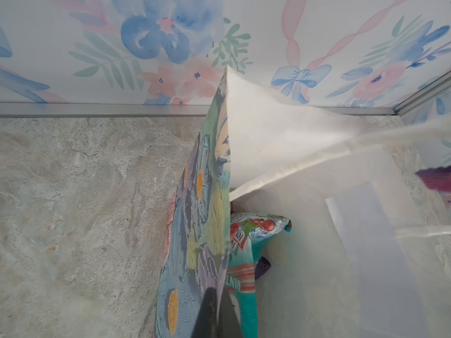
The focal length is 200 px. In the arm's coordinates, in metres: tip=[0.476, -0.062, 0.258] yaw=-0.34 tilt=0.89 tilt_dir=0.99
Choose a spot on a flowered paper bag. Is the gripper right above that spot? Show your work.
Flowered paper bag: pixel (200, 216)
Spot straight below the gripper: (172, 280)
Error right in the picture ≈ -0.008 m, after correcting for the viewing angle (in raw pixels, the point is right of the landing spot)
Error up in the picture ≈ 0.037 m
Picture right, in the arm's axes = (cos(yaw), sin(yaw)) = (cos(-0.34), sin(-0.34)) = (0.943, -0.333)
Picture up, in the arm's axes = (-sin(yaw), cos(yaw)) = (0.333, 0.943)
Move = error right × picture right + error up × picture up = -0.008 × (0.943, -0.333) + 0.037 × (0.333, 0.943) = (0.005, 0.038) m
New position = tip + move = (0.476, -0.062) + (0.005, 0.038) = (0.481, -0.024) m
Distance to move = √(0.005² + 0.038²) = 0.038 m
Lined up (within 0.02 m)? 0.038 ≥ 0.02, so no
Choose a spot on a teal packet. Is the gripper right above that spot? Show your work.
Teal packet: pixel (244, 247)
Spot straight below the gripper: (172, 280)
Error right in the picture ≈ 0.052 m
Error up in the picture ≈ 0.030 m
Picture right, in the arm's axes = (cos(yaw), sin(yaw)) = (cos(-0.34), sin(-0.34)) = (0.943, -0.333)
Picture up, in the arm's axes = (-sin(yaw), cos(yaw)) = (0.333, 0.943)
Move = error right × picture right + error up × picture up = 0.052 × (0.943, -0.333) + 0.030 × (0.333, 0.943) = (0.059, 0.011) m
New position = tip + move = (0.476, -0.062) + (0.059, 0.011) = (0.535, -0.051) m
Distance to move = √(0.059² + 0.011²) = 0.060 m
Lined up (within 0.02 m)? 0.060 ≥ 0.02, so no
